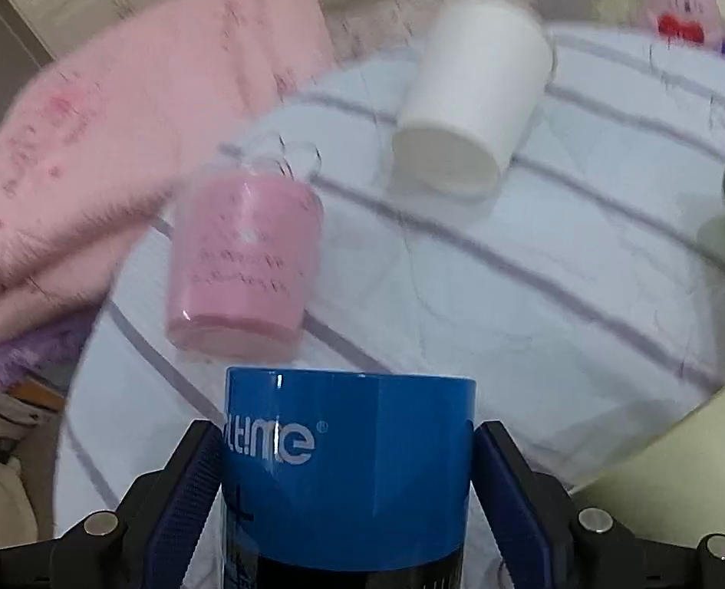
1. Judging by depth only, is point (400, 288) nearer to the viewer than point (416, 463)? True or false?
false
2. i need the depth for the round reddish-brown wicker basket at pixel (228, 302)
not in frame
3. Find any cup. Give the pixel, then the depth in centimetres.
(345, 537), 8.5cm
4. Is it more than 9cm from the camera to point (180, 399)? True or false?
true
